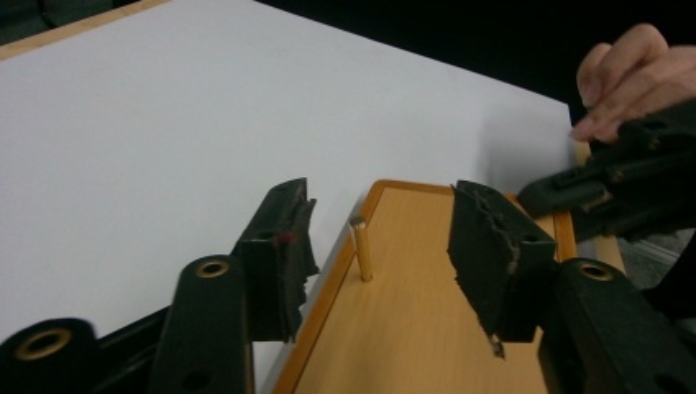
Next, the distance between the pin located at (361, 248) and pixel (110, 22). I'd say 39.3 centimeters.
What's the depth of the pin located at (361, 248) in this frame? I'd estimate 17.1 centimeters.
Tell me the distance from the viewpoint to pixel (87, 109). It's 27.5 centimeters away.
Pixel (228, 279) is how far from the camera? Close to 6.8 centimeters.
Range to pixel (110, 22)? It's about 37.6 centimeters away.
